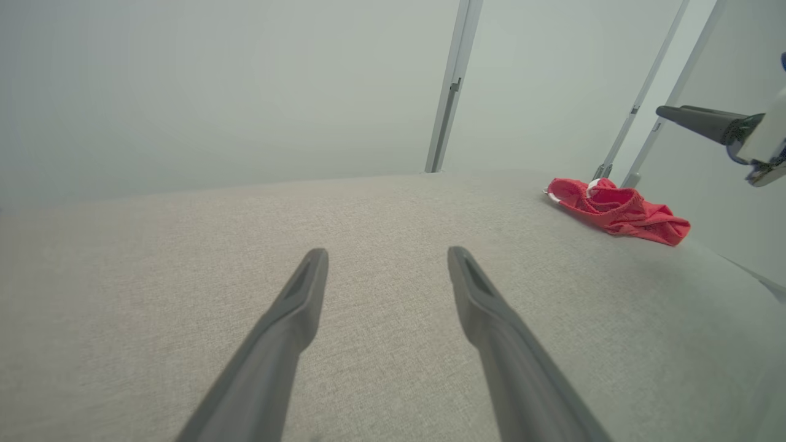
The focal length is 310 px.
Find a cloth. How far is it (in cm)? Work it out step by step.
Pixel: (612, 207)
Endpoints: (607, 231), (629, 187)
Apparent size = sqrt((629 - 607)^2 + (231 - 187)^2) = 49 px
Actual size: about 7.0 cm
Distance from the camera = focal length * actual size / apparent size = 310 * 7.0 / 49 = 44.3 cm
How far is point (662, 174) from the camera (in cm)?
118.7
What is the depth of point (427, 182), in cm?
47.9
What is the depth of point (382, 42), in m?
0.672
